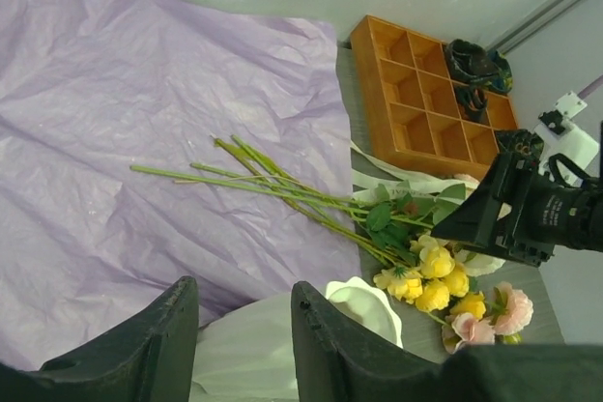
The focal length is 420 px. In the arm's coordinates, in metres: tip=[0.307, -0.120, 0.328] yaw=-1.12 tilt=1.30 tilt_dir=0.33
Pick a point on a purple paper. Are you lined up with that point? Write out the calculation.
Purple paper: at (60, 91)
Going straight down, the gripper lands at: (111, 364)
Offset right in the image ≈ -0.096 m
Offset up in the image ≈ 0.290 m
Image right, in the arm's axes = (cos(yaw), sin(yaw)) = (cos(-1.12), sin(-1.12)) = (0.436, -0.900)
Image up, in the arm's axes = (-sin(yaw), cos(yaw)) = (0.900, 0.436)
Move = offset right * image right + offset up * image up = -0.096 * (0.436, -0.900) + 0.290 * (0.900, 0.436) = (0.219, 0.213) m
Target = tip + move = (0.307, -0.120) + (0.219, 0.213) = (0.526, 0.093) m
Length of the move = sqrt(0.219^2 + 0.213^2) = 0.305 m
Lined up (within 0.02 m)? 0.305 >= 0.02, so no
